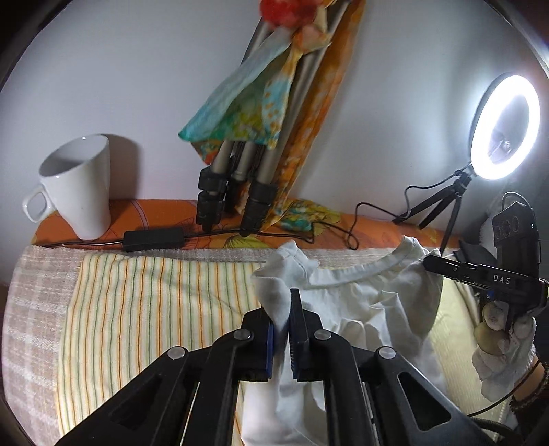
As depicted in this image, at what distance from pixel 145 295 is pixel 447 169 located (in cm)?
52.6

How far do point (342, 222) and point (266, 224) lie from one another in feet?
0.46

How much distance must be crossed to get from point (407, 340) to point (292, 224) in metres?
0.20

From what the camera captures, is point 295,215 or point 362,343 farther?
point 295,215

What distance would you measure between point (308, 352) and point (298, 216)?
23.2 cm

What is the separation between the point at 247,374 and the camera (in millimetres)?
61

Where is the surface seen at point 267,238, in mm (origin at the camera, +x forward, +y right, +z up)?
(258, -13, -3)

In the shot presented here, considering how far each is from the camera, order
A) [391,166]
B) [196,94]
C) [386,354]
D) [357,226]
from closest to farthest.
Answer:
[386,354], [196,94], [391,166], [357,226]

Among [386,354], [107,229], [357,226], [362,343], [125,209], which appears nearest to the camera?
[386,354]

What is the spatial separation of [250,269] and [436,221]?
0.57 meters

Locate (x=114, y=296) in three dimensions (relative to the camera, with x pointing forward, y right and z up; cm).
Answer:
(14.2, -14.7, -5.5)

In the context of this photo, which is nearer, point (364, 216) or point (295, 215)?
point (295, 215)

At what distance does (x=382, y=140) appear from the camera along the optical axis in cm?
26.0

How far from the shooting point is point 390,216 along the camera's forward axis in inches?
16.20

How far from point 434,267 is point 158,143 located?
0.34 meters

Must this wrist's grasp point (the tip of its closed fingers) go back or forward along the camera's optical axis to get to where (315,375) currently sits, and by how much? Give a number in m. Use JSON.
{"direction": "back", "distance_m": 0.068}

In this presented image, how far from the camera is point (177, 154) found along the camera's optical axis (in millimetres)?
215

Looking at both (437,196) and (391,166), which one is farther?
(437,196)

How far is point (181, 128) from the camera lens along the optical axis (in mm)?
193

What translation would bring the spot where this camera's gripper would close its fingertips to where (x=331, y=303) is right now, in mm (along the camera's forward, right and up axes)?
(39, 46, -23)

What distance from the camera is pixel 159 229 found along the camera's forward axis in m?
0.21

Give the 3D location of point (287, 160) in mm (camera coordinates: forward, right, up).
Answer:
(213, 10, 80)

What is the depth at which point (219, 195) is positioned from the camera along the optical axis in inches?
8.22

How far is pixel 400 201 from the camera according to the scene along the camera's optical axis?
14.81 inches

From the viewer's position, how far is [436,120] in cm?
23.1

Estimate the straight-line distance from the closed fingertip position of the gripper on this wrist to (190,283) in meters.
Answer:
0.10

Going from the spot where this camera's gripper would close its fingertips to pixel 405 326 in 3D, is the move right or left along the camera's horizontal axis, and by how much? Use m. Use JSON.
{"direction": "right", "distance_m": 0.131}
